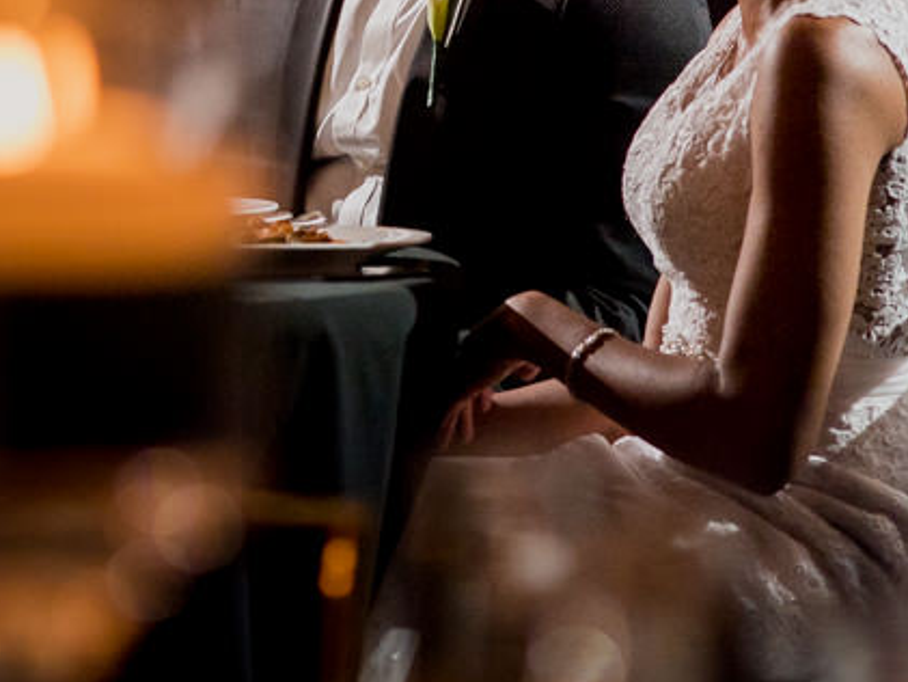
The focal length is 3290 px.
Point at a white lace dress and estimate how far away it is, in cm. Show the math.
Pixel: (891, 393)
Edge pixels: (768, 24), (878, 607)
Apparent size = √((878 − 768)² + (607 − 24)²) = 593 px
Real size ≈ 50.0 cm
Depth = focal length × real size / apparent size = 3290 × 50.0 / 593 = 277.4 cm
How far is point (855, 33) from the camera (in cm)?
268.7
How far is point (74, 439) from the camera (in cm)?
120.7
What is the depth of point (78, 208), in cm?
120.3
